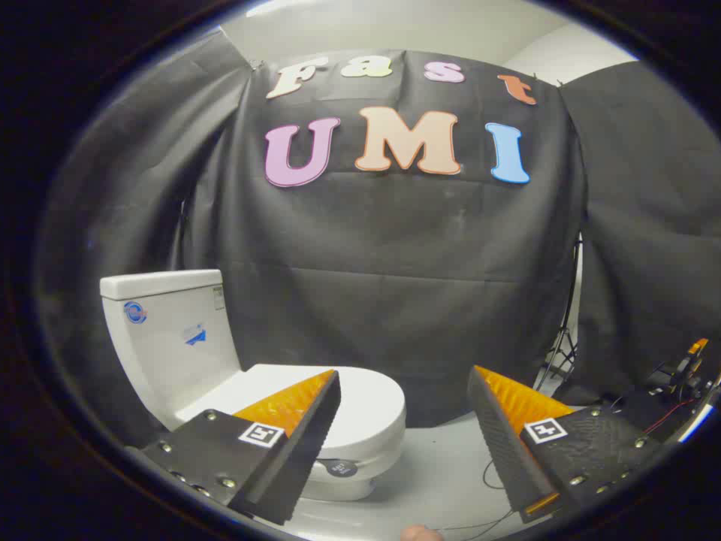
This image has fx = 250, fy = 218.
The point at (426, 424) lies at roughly 0.782 metres from the camera.
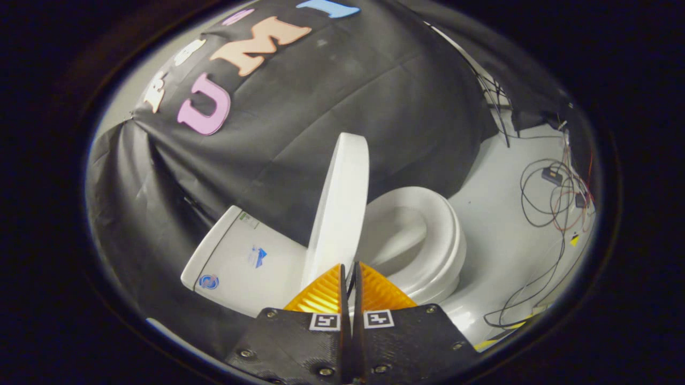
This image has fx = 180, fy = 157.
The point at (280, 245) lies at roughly 0.521 metres from the camera.
